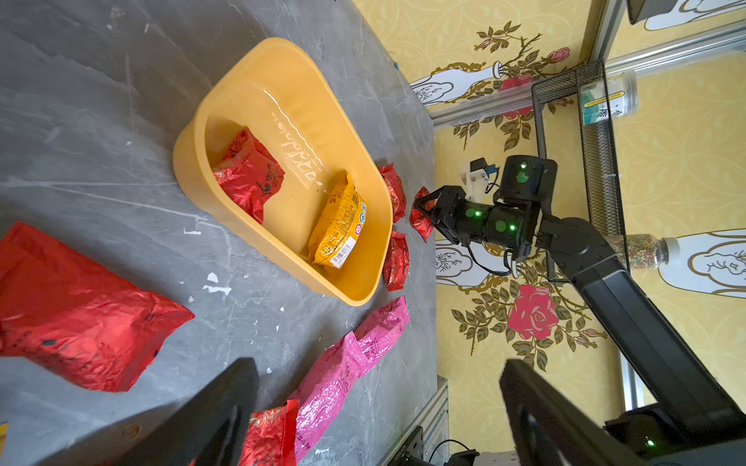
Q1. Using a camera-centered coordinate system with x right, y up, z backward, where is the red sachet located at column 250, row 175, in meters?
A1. -0.099, 0.038, -0.208

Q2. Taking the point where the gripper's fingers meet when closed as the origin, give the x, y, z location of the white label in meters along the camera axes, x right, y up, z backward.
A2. -0.036, 0.022, -0.234

